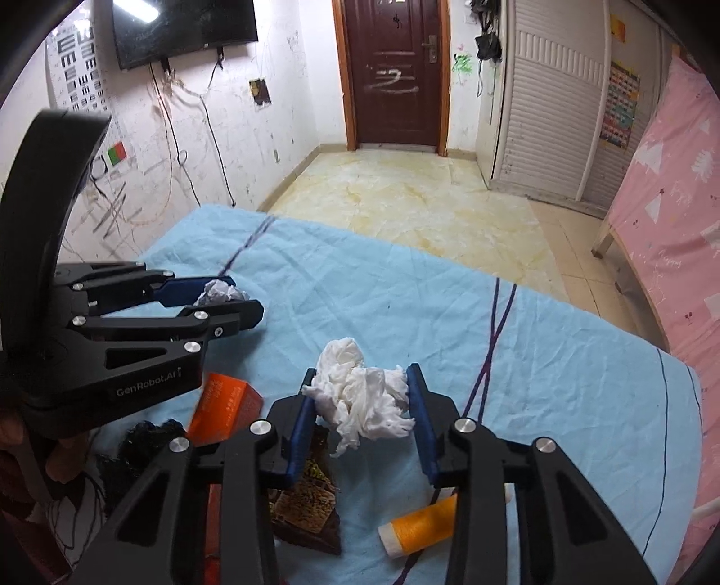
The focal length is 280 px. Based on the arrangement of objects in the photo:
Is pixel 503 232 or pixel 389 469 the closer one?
pixel 389 469

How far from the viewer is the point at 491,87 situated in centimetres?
128.8

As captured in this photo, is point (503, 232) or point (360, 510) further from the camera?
point (503, 232)

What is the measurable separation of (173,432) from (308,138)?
252.2 centimetres

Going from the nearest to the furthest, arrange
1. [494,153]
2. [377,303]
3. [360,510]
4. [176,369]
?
1. [176,369]
2. [360,510]
3. [377,303]
4. [494,153]

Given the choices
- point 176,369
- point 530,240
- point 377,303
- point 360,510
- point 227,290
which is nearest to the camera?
point 176,369

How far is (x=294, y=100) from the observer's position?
1679mm

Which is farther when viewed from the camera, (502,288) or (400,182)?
(400,182)

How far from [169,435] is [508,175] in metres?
2.14

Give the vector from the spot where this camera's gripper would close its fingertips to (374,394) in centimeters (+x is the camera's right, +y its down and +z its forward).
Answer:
(0.4, -0.4, -3.1)

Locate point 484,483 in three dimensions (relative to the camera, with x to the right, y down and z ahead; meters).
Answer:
(0.030, 0.043, 0.052)

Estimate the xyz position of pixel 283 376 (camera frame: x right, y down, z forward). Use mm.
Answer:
(-43, 38, 145)

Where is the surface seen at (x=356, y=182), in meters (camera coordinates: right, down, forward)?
(-0.037, -0.888, 1.845)

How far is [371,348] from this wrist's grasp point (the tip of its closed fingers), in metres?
0.03

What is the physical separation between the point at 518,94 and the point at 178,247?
193.1cm

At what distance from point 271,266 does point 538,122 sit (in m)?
1.97

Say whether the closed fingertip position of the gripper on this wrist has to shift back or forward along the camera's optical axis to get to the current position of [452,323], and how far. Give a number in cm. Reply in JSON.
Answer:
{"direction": "forward", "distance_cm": 3.1}

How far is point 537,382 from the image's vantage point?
0.13 meters

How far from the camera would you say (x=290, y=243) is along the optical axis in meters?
0.22

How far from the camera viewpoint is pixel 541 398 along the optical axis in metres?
0.12

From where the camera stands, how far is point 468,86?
1575 mm

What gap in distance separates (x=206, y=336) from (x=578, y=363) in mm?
210

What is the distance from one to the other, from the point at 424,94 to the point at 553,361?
2467 mm

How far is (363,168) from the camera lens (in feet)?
6.55

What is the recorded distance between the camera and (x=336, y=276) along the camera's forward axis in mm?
189

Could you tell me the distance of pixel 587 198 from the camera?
1.49 metres

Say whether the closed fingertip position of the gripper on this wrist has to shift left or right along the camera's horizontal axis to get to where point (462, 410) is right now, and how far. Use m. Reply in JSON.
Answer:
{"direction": "right", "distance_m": 0.050}
